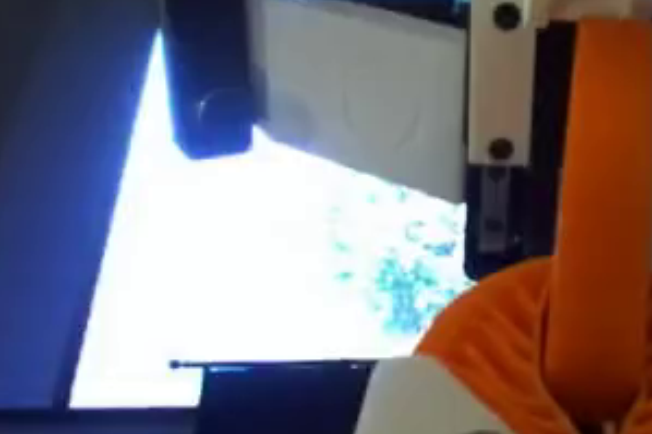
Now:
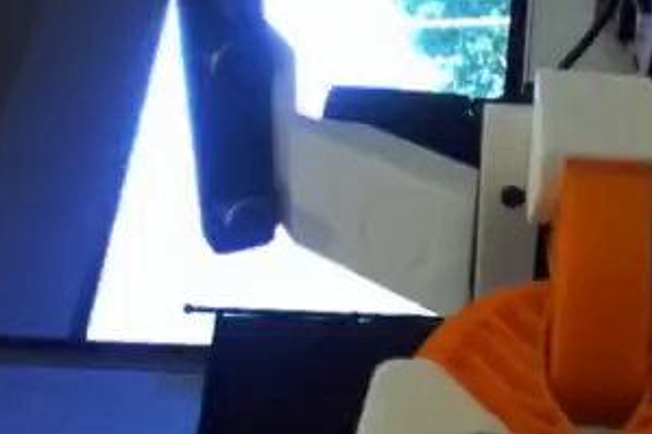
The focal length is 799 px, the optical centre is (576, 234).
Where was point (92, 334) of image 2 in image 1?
[77, 401]
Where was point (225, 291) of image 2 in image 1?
[213, 348]
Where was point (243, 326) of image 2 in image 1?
[231, 379]
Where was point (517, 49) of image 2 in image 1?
hidden
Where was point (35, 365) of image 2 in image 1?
out of view
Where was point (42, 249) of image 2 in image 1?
[24, 316]
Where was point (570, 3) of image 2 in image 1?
hidden
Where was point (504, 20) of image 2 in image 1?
hidden
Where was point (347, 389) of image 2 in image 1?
out of view
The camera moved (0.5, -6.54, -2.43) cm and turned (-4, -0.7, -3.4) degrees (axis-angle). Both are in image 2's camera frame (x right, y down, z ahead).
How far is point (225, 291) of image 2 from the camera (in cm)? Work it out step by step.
In image 1: (213, 348)
Lens distortion: small
Corrected for the turn = (213, 348) rotated by (4, 0.7, 3.4) degrees = (223, 270)
Disparity in y = 270 - 291 = -21 px
Pixels from centre = 270 - 234 = 36 px
Depth = (focal length · move down - pixels from centre · move ahead) / disparity = (799 · (-6.54) - 36 · (-2.43)) / (-21) = (-5225.46 - (-87.48)) / (-21) = -5137.98 / (-21) = 244.7 cm
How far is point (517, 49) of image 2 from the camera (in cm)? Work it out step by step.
In image 1: hidden, so can't triangulate
Depth by eye ≈ 275.7 cm
